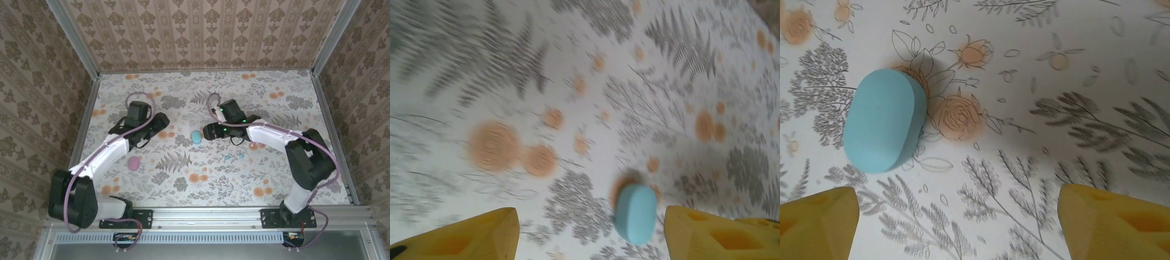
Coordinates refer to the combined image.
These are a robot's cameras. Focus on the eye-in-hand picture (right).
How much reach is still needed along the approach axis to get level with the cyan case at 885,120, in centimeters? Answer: 5.8 centimeters
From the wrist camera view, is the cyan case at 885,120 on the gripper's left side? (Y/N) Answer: Y
